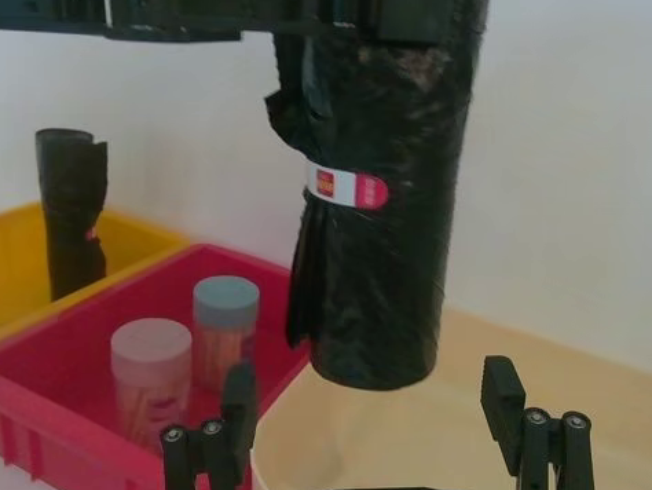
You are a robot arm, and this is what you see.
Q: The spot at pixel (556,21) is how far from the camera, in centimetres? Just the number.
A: 36.8
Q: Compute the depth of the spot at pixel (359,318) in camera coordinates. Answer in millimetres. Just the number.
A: 167
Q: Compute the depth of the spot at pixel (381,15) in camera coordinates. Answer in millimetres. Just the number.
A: 132
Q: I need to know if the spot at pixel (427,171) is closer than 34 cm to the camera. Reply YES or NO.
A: YES
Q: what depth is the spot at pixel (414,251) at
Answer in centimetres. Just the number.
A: 16.0
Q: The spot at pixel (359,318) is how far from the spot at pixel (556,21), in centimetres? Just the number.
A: 30.6
